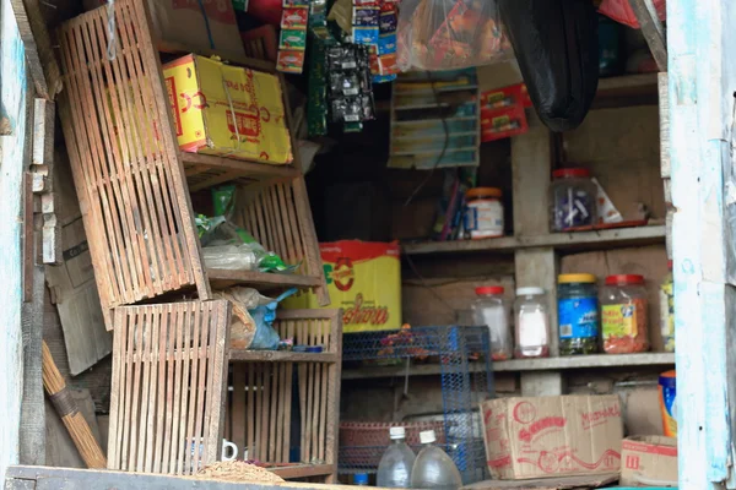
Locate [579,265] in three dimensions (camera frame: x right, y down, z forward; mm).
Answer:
(976, 93, 5070)

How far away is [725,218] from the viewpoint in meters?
2.51

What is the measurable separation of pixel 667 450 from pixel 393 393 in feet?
5.54

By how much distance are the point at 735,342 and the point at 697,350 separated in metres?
0.10

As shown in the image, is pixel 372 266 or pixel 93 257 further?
pixel 372 266

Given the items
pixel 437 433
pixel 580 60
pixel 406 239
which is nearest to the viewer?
pixel 580 60

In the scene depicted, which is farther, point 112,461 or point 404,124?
point 404,124

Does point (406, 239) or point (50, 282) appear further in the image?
point (406, 239)

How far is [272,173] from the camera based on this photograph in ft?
13.7

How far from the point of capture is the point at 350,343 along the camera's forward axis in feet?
15.6

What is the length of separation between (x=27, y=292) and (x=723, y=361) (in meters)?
2.37

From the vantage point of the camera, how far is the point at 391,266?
194 inches

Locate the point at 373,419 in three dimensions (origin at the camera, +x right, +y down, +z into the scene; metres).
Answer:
(0.03, 0.85, 5.32)

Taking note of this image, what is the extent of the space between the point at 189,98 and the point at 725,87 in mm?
1957

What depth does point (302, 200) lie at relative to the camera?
4.27m

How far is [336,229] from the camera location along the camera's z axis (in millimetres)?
5234

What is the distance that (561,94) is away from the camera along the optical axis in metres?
3.62

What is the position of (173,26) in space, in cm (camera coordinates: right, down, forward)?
(-72, -81, 406)

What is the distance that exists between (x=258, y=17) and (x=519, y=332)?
1.79 metres

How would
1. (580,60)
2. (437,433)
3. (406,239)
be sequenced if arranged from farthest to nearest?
(406,239) > (437,433) > (580,60)

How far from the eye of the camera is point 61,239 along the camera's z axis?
409 centimetres

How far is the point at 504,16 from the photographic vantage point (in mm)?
3594

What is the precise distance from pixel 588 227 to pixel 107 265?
6.87ft
